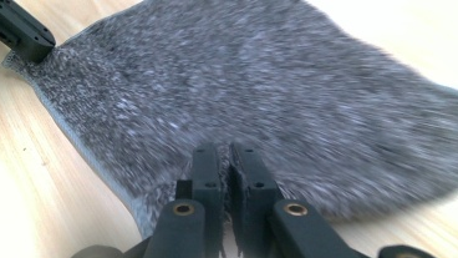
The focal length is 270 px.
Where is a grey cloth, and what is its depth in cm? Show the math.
Pixel: (187, 72)
Edge pixels: (60, 125), (457, 91)
Apparent size = sqrt((457 - 60)^2 + (125 - 91)^2) = 398 px
Real size ≈ 29.2 cm
Depth = focal length * real size / apparent size = 270 * 29.2 / 398 = 19.8 cm
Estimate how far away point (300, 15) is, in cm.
24.5
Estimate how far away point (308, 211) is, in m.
0.07
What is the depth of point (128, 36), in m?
0.23
